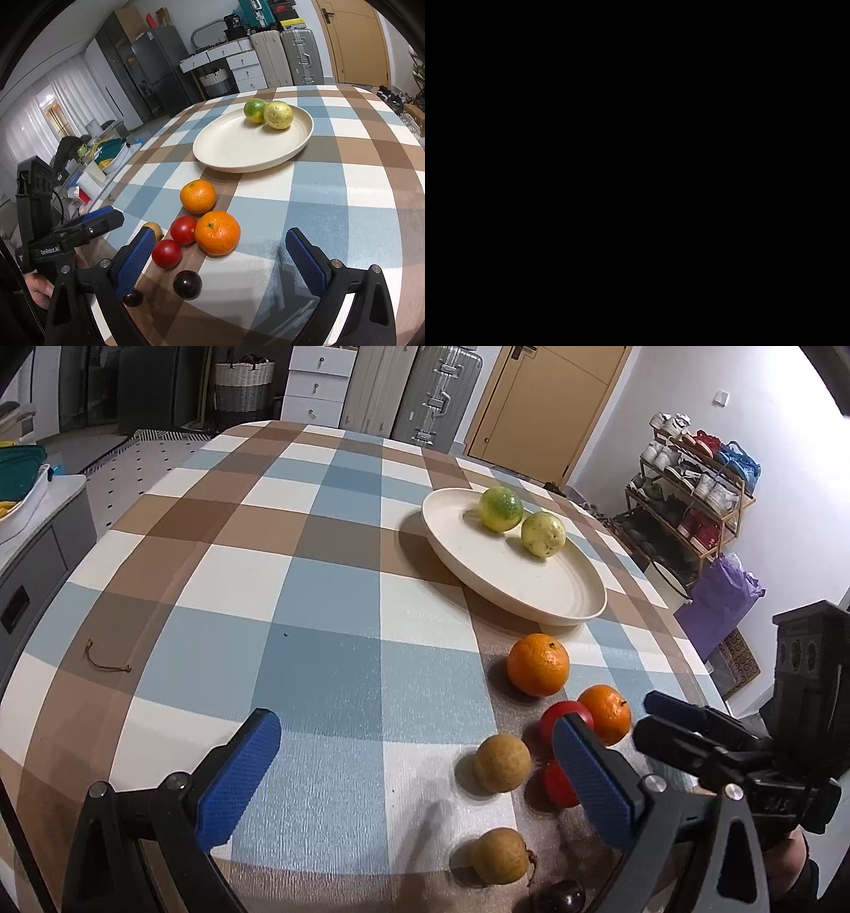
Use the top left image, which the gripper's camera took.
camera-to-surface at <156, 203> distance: 24.1 centimetres.
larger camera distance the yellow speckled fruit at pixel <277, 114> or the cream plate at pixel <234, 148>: The cream plate.
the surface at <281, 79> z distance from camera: 146.3 centimetres.
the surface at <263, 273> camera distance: 11.9 centimetres.
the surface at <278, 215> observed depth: 15.3 centimetres.
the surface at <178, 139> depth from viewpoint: 39.2 centimetres.
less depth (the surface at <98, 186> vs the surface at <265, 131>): The surface at <265, 131>.
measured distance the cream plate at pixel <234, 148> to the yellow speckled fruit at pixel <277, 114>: 8.9 centimetres.
